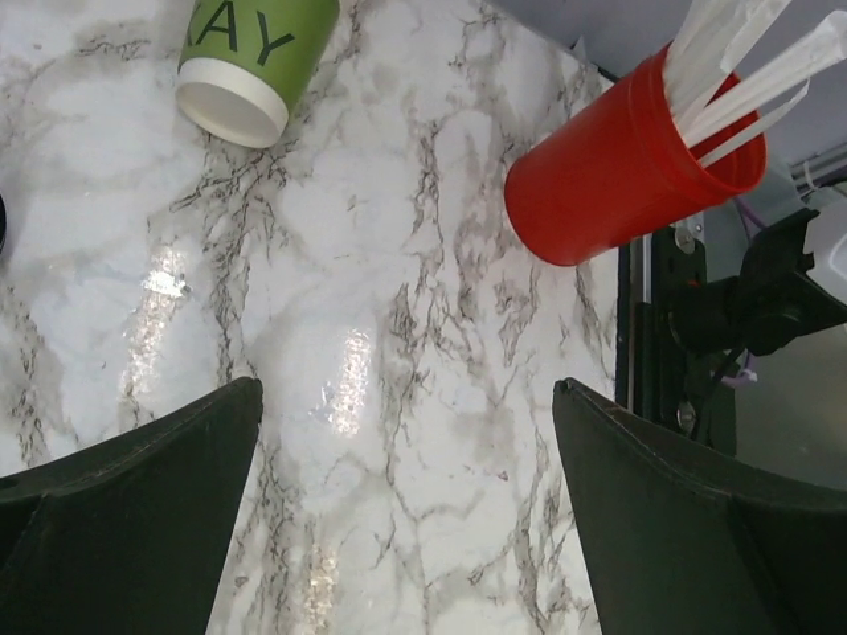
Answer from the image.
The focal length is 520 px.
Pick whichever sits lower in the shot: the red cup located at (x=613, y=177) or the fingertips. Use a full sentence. The fingertips are lower in the shot.
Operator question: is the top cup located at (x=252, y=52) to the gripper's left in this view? yes
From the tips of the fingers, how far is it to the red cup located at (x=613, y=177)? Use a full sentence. Measured at the fingertips, my distance to the red cup located at (x=613, y=177) is 25.9 centimetres.
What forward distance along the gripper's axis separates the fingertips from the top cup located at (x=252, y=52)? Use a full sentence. The fingertips would come level with the top cup located at (x=252, y=52) after a forward move of 21.0 centimetres.
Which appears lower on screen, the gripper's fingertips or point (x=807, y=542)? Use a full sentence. In the picture, point (x=807, y=542) appears lower than the gripper's fingertips.
